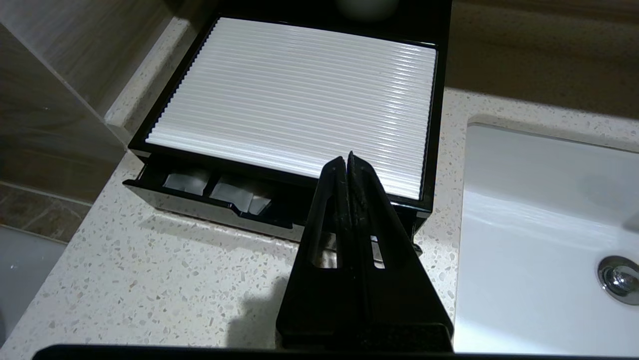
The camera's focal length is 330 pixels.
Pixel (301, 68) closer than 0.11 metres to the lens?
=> No
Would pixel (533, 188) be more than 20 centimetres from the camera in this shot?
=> Yes
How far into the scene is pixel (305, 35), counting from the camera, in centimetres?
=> 27.9 centimetres
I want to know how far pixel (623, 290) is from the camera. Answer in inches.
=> 14.9 inches
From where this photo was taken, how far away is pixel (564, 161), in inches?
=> 13.0 inches
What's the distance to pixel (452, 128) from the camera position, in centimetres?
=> 31.4 centimetres
